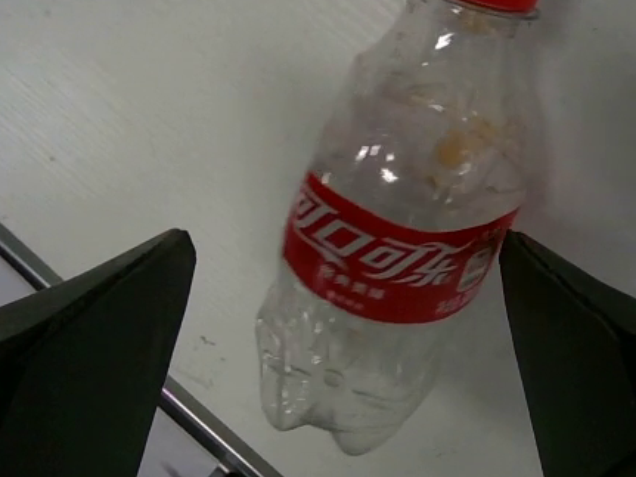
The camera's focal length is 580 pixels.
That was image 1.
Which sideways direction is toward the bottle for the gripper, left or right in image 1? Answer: right
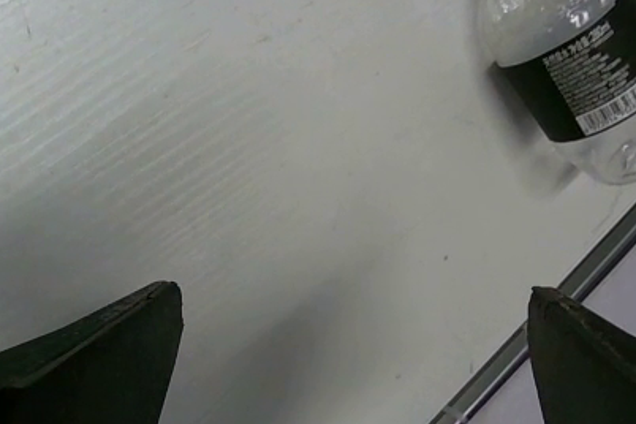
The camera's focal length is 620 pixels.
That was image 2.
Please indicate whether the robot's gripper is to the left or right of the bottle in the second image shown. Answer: left
